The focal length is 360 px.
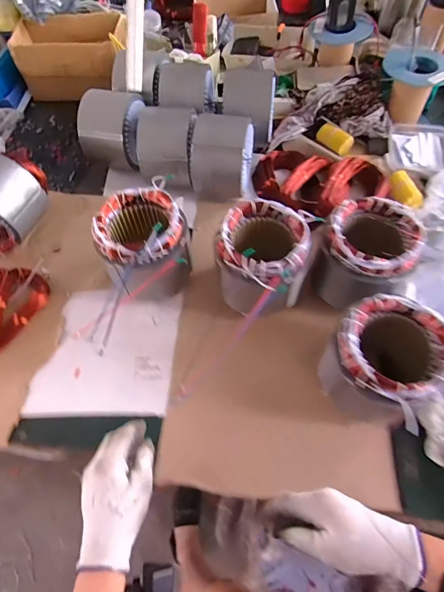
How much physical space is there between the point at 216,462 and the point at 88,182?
69.0 cm

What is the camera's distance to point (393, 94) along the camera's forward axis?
0.849m

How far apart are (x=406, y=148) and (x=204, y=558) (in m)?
1.158

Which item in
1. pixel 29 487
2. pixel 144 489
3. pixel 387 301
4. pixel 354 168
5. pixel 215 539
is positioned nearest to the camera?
pixel 144 489

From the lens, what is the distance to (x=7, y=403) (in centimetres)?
60.9

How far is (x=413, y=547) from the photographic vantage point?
1.035 ft

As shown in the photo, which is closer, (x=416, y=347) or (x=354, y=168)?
(x=416, y=347)

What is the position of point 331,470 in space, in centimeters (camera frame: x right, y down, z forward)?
(16.9, 27.0, 55.2)

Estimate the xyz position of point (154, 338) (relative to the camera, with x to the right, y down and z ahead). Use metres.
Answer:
(-0.121, 0.076, 0.645)

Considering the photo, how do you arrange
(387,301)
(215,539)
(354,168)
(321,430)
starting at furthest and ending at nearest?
(215,539) > (354,168) > (321,430) > (387,301)

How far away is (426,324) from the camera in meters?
0.484

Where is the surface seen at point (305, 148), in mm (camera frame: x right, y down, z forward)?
(195, -346, 835)

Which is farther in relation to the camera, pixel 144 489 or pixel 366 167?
pixel 366 167

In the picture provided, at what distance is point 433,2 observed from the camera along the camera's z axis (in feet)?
3.070

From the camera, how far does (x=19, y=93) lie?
100.6 centimetres

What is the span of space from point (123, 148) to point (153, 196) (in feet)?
0.787

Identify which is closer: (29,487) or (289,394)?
(289,394)

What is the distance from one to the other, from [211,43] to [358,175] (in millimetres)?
538

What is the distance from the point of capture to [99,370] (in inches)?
24.31

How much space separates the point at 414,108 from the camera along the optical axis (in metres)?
0.835

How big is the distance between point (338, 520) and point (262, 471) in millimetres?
239

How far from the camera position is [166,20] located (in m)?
1.204

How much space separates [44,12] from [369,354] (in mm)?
1173
